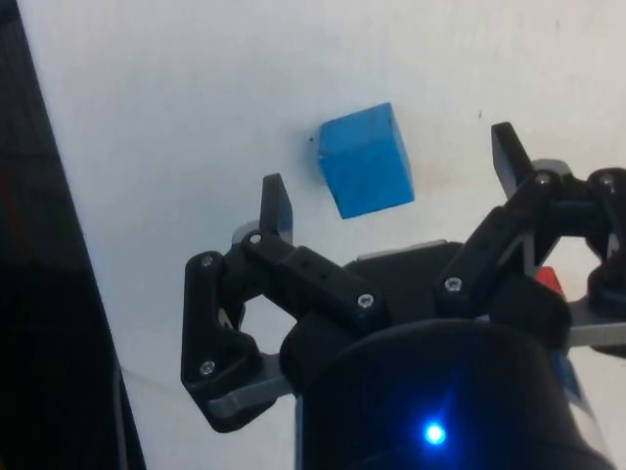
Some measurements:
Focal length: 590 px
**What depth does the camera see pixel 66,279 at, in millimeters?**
Roughly 1482 mm.

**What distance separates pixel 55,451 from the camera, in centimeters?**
I'd say 177.7 cm.

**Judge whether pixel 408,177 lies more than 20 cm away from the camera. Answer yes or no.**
yes

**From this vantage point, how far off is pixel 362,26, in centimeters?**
36.4 cm, roughly.

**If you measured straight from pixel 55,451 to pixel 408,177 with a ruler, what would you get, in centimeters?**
Around 175.8 cm, point to point.

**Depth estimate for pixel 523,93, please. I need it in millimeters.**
Around 383 mm.

